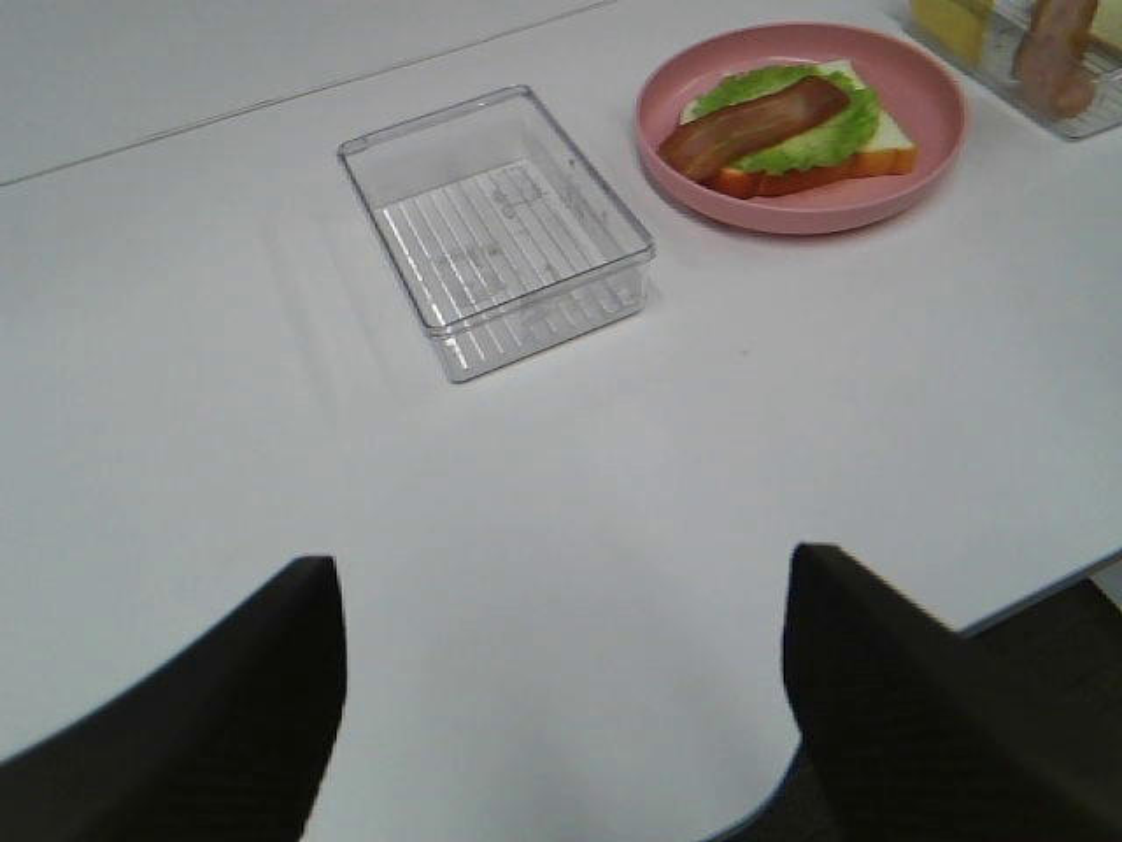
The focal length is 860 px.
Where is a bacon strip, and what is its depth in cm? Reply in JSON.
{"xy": [698, 148], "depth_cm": 54.4}
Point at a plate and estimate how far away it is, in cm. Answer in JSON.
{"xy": [921, 95], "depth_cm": 58.0}
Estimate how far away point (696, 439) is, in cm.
43.9
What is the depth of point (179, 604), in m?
0.404
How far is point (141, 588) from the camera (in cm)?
41.1
